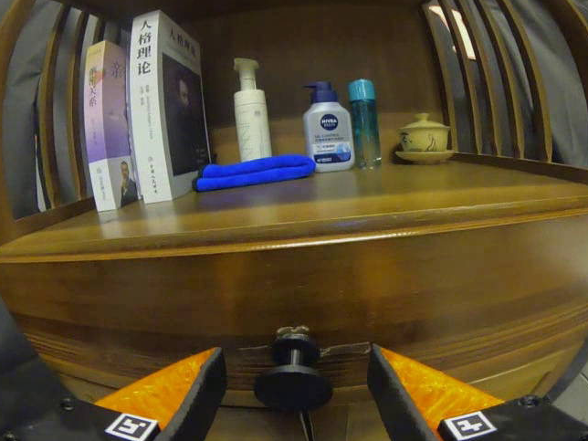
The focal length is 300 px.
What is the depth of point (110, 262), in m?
0.15
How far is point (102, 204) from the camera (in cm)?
28.3
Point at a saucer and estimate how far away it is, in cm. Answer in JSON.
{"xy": [425, 156], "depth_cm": 37.6}
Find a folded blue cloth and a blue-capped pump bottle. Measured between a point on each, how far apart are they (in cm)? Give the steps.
Folded blue cloth: at (255, 172), depth ≈ 32.5 cm
Blue-capped pump bottle: at (328, 130), depth ≈ 35.7 cm
Offset across the image ≈ 11.2 cm
Depth offset = 35.7 - 32.5 = 3.2 cm
Total distance = sqrt(offset across the image^2 + depth offset^2) = sqrt(11.2^2 + 3.2^2) = 11.6 cm
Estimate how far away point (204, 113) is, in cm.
40.5
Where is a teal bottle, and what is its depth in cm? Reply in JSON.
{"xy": [363, 123], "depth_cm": 37.0}
